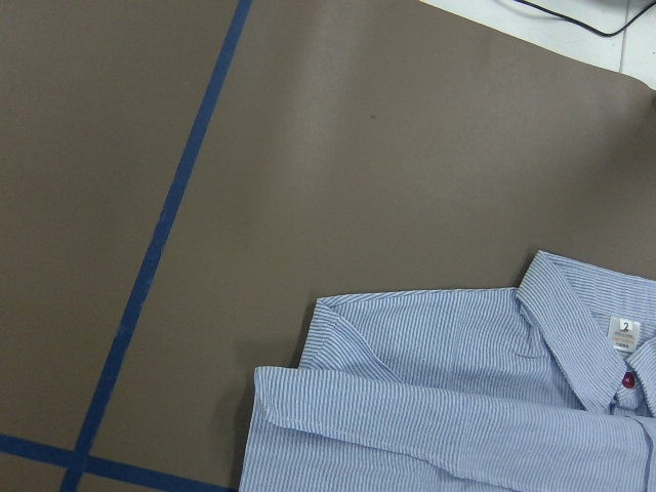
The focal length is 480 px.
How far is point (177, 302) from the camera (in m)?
0.314
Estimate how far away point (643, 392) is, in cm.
36.3
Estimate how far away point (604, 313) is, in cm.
37.2
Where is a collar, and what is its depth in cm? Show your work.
Pixel: (559, 291)
Opposite edges: (586, 264), (586, 408)
Apparent span = 408 − 264 = 144 px
Actual span ≈ 10.8 cm
Depth = focal length × actual span / apparent span = 480 × 10.8 / 144 = 36.0 cm
